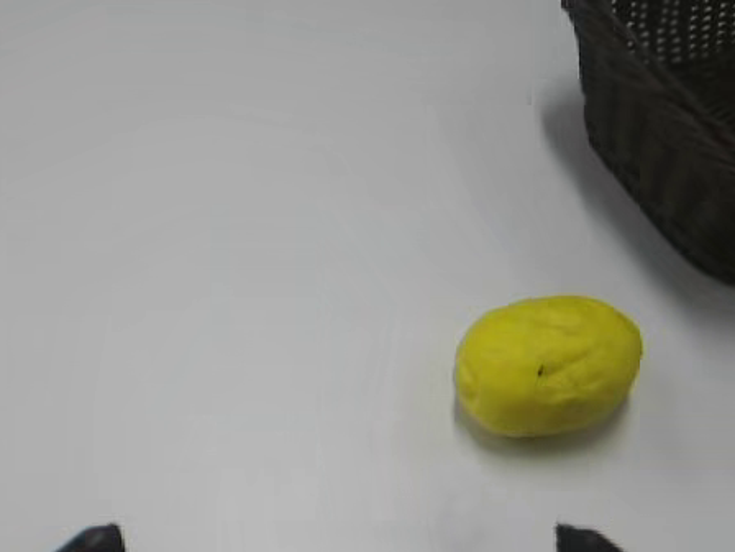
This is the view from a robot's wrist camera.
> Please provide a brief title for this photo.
Yellow Object Beside a Dark Basket
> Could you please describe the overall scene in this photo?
A yellow, rounded object with a wrinkled surface and a small dark mark rests on a plain, pale surface. Part of a dark, woven-looking basket is visible in the upper right corner. Two dark tips, likely belonging to the gripper, protrude from the bottom edge.
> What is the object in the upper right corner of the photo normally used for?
It appears to be a basket, which is normally used for holding or carrying items.
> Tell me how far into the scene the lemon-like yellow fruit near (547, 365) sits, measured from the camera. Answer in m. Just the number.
0.336
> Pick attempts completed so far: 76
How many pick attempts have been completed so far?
A total of 76 pick attempts have been completed so far.
